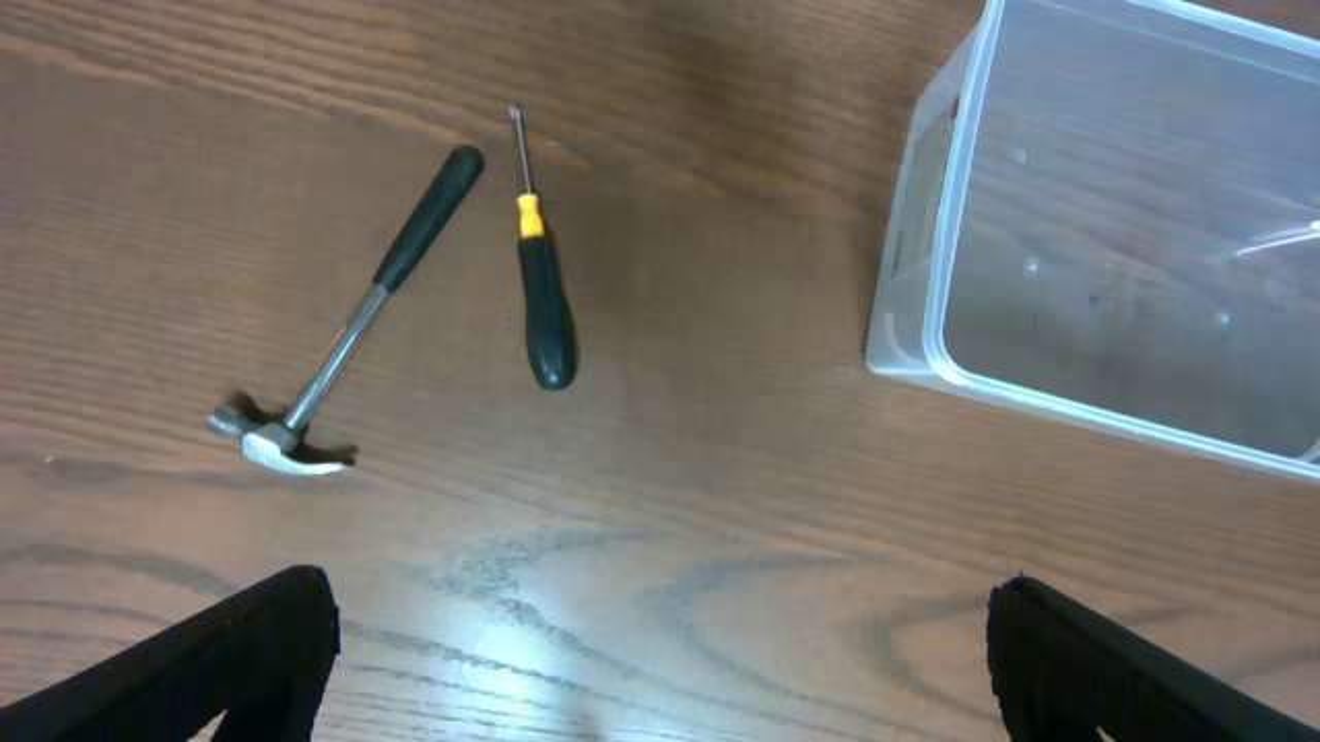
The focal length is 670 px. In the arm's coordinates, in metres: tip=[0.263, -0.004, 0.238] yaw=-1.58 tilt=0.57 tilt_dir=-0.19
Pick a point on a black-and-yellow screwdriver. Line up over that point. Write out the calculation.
Black-and-yellow screwdriver: at (537, 279)
Where the gripper would land: (606, 486)
Gap right in the picture ≈ -0.037 m
Gap up in the picture ≈ 0.103 m
Picture right, in the arm's axes = (cos(yaw), sin(yaw)) = (cos(-1.58), sin(-1.58)) = (-0.009, -1.000)
Picture up, in the arm's axes = (-sin(yaw), cos(yaw)) = (1.000, -0.009)
Move = gap right · picture right + gap up · picture up = -0.037 · (-0.009, -1.000) + 0.103 · (1.000, -0.009) = (0.103, 0.036) m
Goal = tip + move = (0.263, -0.004) + (0.103, 0.036) = (0.366, 0.032) m
Distance to move = √(0.103² + 0.036²) = 0.109 m
Lined up to begin with (within 0.02 m)? 0.109 ≥ 0.02, so no
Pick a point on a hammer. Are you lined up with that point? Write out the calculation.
Hammer: at (341, 339)
Where the gripper would land: (606, 486)
Gap right in the picture ≈ -0.133 m
Gap up in the picture ≈ 0.073 m
Picture right, in the arm's axes = (cos(yaw), sin(yaw)) = (cos(-1.58), sin(-1.58)) = (-0.009, -1.000)
Picture up, in the arm's axes = (-sin(yaw), cos(yaw)) = (1.000, -0.009)
Move = gap right · picture right + gap up · picture up = -0.133 · (-0.009, -1.000) + 0.073 · (1.000, -0.009) = (0.074, 0.132) m
Goal = tip + move = (0.263, -0.004) + (0.074, 0.132) = (0.337, 0.128) m
Distance to move = √(0.074² + 0.132²) = 0.151 m
Lined up (within 0.02 m)? 0.151 ≥ 0.02, so no
